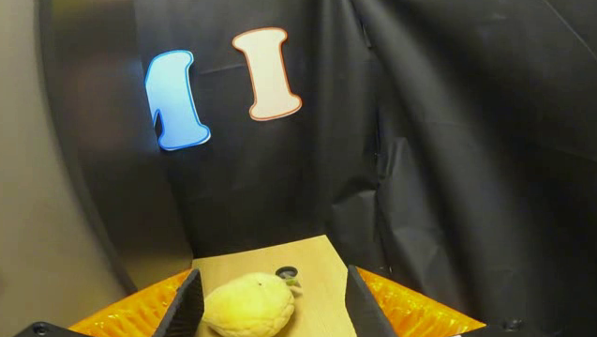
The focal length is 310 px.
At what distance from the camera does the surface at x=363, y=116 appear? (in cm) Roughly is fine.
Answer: 89 centimetres
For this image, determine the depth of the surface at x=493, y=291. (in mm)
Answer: 508 millimetres
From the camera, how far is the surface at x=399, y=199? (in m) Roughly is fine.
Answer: 0.84 metres
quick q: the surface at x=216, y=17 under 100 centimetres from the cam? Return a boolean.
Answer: true
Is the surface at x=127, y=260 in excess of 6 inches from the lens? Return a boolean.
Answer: true
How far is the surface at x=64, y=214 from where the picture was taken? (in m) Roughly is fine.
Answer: 0.22 metres
